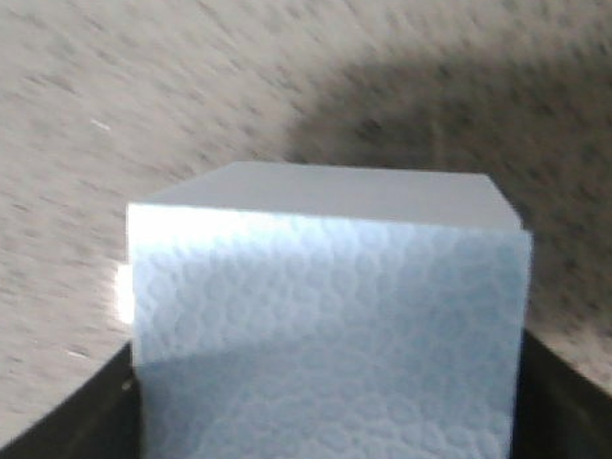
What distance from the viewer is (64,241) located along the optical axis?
0.19 meters

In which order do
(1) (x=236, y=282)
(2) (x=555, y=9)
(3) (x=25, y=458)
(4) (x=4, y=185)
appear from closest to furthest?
(3) (x=25, y=458) < (1) (x=236, y=282) < (2) (x=555, y=9) < (4) (x=4, y=185)

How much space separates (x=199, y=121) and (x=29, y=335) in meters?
0.09

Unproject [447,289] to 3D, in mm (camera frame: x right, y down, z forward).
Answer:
(20, 9, 94)

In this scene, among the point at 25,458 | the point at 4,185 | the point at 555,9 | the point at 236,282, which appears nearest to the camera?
the point at 25,458

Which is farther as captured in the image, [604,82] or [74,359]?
[74,359]

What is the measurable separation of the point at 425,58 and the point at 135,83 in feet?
0.26

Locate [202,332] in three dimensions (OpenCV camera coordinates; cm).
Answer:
(-1.6, 1.6, 10.2)

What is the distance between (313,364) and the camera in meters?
0.10

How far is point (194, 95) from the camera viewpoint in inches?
6.96

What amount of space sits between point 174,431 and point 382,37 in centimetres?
10.8

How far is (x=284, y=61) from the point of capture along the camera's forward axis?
0.17 m

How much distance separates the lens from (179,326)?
0.334 ft

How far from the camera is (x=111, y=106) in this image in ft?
0.60

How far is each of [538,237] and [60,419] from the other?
0.409 feet

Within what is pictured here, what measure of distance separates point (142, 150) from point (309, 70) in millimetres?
52

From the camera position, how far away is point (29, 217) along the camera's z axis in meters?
0.19

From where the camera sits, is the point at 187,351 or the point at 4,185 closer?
the point at 187,351

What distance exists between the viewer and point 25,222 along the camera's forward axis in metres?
0.19

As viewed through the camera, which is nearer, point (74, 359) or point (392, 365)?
point (392, 365)

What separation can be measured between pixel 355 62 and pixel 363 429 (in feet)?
0.33

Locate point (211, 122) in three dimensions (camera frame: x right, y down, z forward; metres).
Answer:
(-0.026, -0.029, 0.178)

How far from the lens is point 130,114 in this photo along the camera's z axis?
18.1 centimetres
